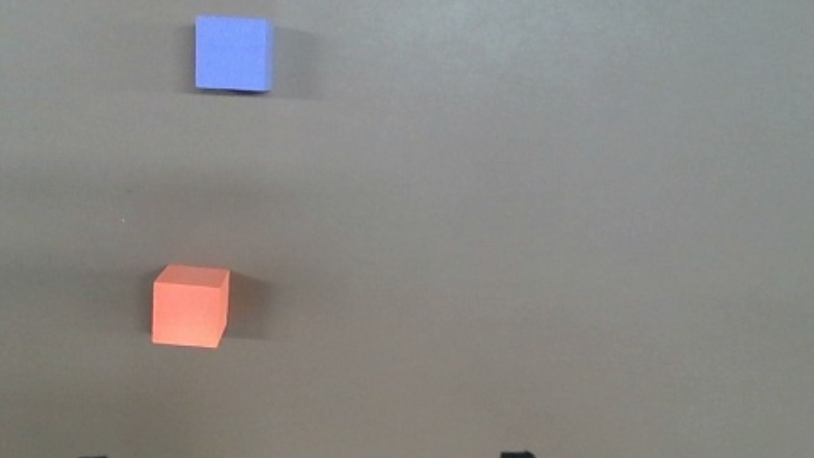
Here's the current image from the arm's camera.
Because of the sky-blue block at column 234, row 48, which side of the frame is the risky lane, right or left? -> Left
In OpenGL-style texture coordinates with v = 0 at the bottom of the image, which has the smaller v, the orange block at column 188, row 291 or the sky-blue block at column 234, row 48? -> The orange block
